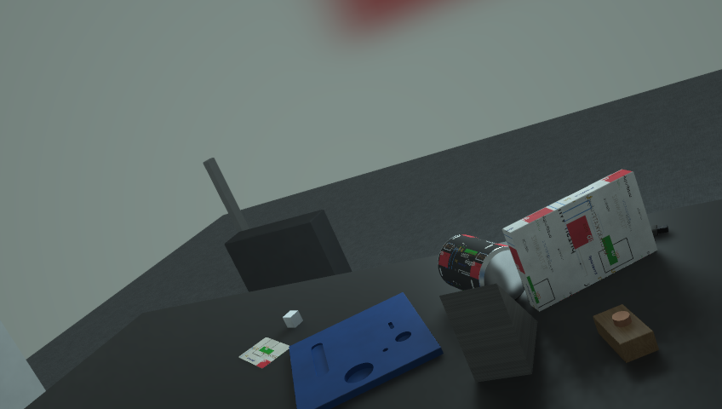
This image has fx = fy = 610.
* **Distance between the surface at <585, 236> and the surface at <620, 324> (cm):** 14 cm
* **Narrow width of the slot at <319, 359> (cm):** 2 cm
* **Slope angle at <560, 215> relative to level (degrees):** 90 deg
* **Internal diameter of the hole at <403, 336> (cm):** 2 cm
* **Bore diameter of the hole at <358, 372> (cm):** 4 cm
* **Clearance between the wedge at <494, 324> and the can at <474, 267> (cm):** 4 cm
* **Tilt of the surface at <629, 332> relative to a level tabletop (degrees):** 0 deg
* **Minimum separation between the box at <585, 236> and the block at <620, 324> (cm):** 9 cm
